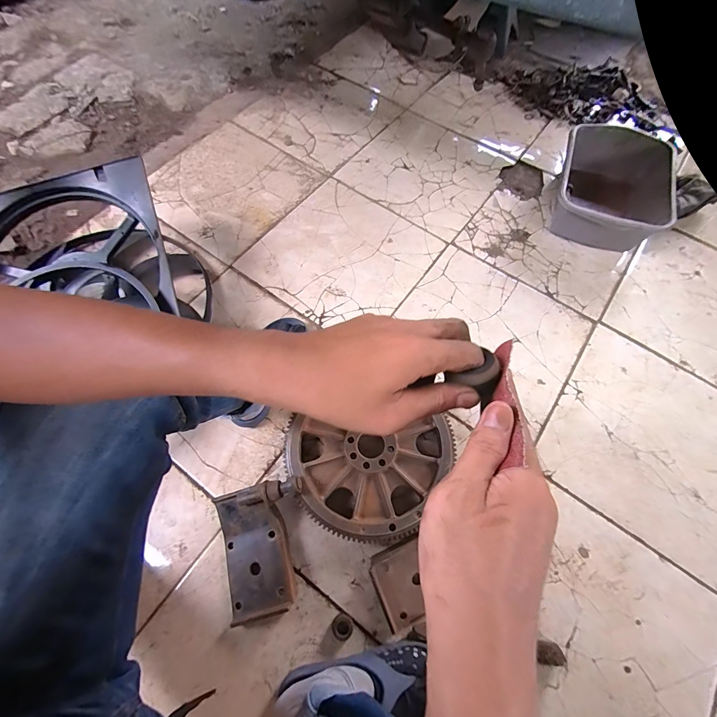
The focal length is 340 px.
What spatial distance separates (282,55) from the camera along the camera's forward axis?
1.198m

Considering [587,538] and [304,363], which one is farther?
[587,538]

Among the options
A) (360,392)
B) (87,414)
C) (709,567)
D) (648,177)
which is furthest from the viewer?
(648,177)

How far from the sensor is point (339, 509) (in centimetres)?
63.2

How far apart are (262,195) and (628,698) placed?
129.2 centimetres

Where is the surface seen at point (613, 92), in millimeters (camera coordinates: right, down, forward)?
(822, -860, 1099)

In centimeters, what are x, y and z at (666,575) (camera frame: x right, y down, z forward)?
(54.6, 38.5, 60.3)

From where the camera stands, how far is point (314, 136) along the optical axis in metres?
1.055

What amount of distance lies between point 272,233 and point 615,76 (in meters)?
1.228

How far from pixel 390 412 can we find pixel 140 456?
8.52 inches

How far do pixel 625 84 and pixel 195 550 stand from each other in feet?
5.757

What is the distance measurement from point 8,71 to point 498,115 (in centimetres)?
154.7

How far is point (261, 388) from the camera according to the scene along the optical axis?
0.188 metres

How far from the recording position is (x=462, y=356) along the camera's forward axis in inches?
7.98

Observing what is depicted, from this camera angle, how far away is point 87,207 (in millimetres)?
886

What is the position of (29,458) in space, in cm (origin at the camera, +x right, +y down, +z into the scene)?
(-21.7, 6.6, 22.4)

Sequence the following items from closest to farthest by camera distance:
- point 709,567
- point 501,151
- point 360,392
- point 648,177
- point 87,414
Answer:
point 360,392 < point 87,414 < point 709,567 < point 648,177 < point 501,151

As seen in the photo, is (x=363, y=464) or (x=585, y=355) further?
(x=585, y=355)

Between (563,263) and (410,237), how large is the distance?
1.310ft

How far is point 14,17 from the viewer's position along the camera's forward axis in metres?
1.094

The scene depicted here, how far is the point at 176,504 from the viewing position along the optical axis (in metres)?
0.630

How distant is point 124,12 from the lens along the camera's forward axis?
1209 millimetres

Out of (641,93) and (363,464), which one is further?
(641,93)
